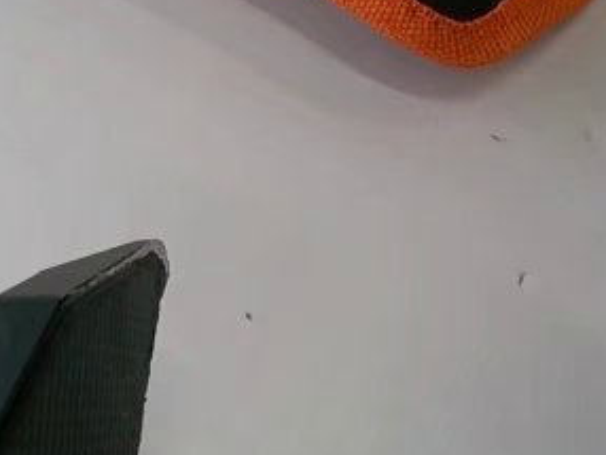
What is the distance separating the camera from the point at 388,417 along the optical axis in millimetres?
121

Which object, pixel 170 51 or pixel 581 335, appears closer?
pixel 581 335

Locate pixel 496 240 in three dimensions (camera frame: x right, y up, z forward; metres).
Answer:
(0.032, -0.002, 0.137)

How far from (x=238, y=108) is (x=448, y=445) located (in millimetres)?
72

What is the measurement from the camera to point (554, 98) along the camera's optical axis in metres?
0.152

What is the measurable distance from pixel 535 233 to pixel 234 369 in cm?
5.4

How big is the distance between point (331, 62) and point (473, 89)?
1.09 inches

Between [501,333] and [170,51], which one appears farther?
[170,51]

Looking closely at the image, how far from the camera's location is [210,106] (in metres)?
0.155

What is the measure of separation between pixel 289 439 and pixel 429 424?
2.0 centimetres

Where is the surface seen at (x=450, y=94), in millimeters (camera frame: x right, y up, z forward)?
(28, 25, 154)

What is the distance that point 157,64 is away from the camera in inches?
6.36

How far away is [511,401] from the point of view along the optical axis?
0.120 meters

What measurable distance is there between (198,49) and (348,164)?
0.132 feet

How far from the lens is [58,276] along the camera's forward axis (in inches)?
3.29

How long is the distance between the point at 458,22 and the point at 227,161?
5.2 centimetres

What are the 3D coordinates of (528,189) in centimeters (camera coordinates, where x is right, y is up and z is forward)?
(3.9, 0.7, 14.2)

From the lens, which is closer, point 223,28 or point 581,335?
point 581,335

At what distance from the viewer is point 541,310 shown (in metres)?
0.128

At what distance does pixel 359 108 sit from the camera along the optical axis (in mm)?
153

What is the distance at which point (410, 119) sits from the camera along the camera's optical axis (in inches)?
5.95
